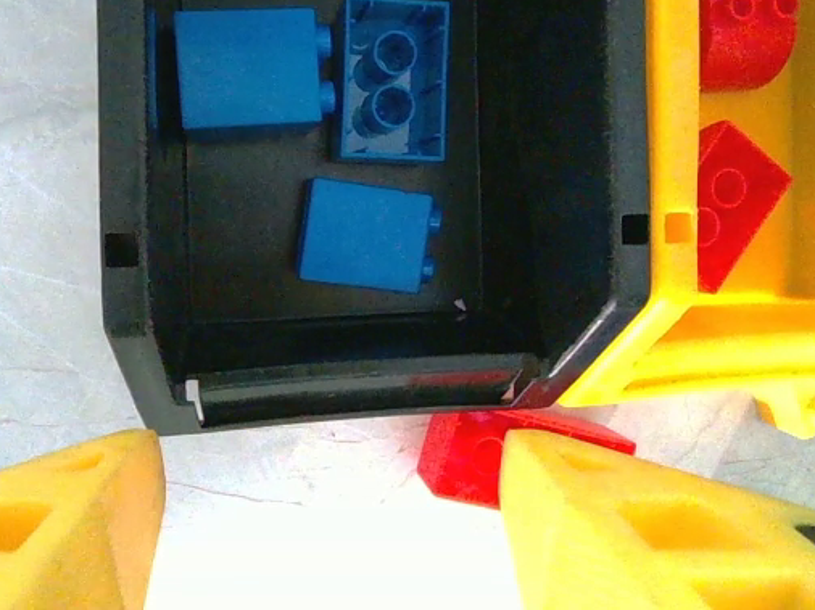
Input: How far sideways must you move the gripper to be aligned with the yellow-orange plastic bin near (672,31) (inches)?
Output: To line the gripper up with the yellow-orange plastic bin near (672,31), it needs to move 3.0 inches to the right.
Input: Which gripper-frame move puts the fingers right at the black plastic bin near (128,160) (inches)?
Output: Reaching the black plastic bin near (128,160) means the fingers travel 1.6 inches to the left, 1.1 inches up and 2.0 inches forward.
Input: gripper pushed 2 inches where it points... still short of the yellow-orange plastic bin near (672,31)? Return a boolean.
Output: True
